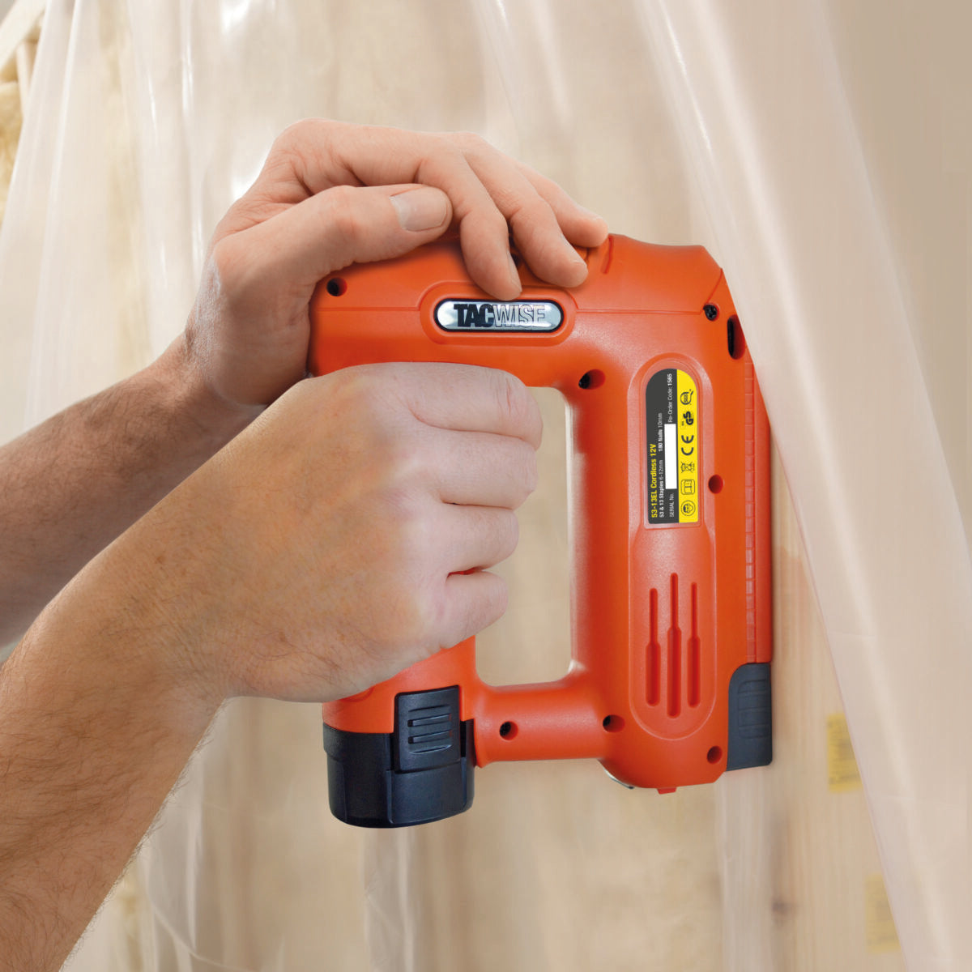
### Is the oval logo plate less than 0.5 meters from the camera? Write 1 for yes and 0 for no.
1

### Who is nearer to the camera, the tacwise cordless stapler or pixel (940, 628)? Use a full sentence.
Of the tacwise cordless stapler and pixel (940, 628), the one in front from the camera's view is pixel (940, 628).

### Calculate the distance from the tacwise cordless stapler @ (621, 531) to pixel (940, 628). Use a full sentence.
The real-world distance between the tacwise cordless stapler @ (621, 531) and pixel (940, 628) is approximately 0.164 meters.

